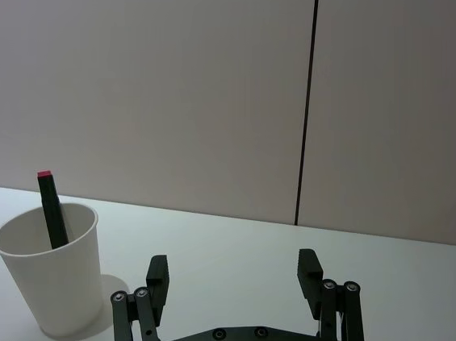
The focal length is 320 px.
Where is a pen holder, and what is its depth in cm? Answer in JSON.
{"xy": [58, 280], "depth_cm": 28.6}
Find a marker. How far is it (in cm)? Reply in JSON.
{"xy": [52, 212], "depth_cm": 32.8}
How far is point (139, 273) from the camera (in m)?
0.412
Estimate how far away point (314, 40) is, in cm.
40.2
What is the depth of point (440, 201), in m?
0.445
